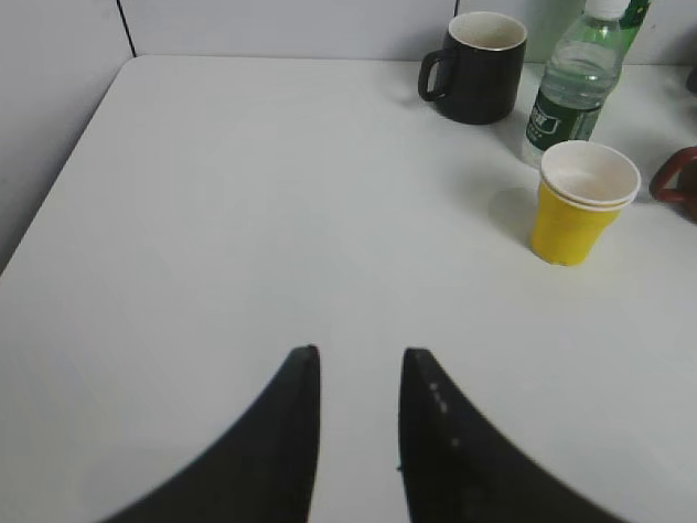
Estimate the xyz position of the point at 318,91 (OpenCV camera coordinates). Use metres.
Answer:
(-0.035, -0.197, 0.621)

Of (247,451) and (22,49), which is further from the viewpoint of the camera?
(22,49)

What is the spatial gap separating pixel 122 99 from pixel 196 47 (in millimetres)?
118

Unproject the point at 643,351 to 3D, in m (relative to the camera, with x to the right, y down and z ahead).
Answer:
(0.214, 0.065, 0.400)

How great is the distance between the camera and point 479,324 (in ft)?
1.355

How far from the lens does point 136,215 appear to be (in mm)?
482

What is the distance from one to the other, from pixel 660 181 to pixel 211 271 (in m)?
0.395

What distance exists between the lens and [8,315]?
16.20 inches

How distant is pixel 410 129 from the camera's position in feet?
1.888

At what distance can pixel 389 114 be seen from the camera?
59.4 cm

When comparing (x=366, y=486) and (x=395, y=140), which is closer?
(x=366, y=486)

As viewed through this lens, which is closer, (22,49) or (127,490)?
(127,490)

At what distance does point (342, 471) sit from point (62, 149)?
1.512 feet

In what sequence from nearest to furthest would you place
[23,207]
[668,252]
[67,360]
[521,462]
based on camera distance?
1. [521,462]
2. [67,360]
3. [668,252]
4. [23,207]

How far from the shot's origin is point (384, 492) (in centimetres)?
33.2

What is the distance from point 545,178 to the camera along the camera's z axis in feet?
1.344

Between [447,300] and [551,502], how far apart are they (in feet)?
1.195

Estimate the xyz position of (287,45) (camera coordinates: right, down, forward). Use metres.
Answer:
(-0.074, -0.262, 0.652)

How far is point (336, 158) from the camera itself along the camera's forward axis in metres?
0.541

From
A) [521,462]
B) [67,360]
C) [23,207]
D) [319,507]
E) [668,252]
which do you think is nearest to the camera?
[521,462]

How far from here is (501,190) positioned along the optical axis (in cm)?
51.6

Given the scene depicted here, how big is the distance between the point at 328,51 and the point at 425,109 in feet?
0.500

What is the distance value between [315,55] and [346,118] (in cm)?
13.0
